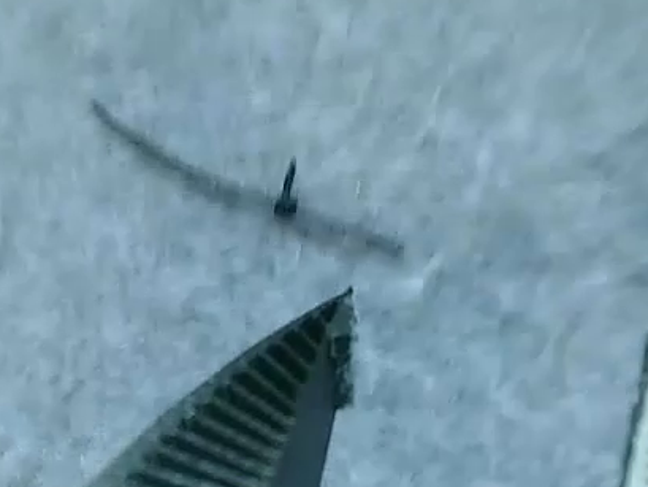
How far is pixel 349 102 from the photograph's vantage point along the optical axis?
7.29 inches

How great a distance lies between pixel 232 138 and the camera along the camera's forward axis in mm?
200

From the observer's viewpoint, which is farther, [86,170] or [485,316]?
[86,170]

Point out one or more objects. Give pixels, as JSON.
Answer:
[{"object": "black cable tie", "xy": [247, 195]}]

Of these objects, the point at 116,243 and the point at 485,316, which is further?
the point at 116,243

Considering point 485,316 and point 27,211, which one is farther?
point 27,211

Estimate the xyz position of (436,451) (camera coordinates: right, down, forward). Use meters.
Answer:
(0.026, 0.048, 0.167)

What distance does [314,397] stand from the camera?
0.115 meters

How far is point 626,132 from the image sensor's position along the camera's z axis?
15.5 centimetres

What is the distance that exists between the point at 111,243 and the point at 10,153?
5.2cm

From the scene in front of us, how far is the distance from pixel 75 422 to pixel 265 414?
12.7cm

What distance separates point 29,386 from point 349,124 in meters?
0.123

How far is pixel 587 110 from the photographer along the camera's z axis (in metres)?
0.159

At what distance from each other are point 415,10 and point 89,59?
0.351ft

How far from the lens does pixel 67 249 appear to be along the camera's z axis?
0.221 metres

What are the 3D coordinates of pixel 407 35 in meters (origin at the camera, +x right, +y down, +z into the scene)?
(0.021, -0.053, 0.180)

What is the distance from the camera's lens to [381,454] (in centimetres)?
17.3

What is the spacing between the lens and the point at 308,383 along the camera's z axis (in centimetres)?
11.2
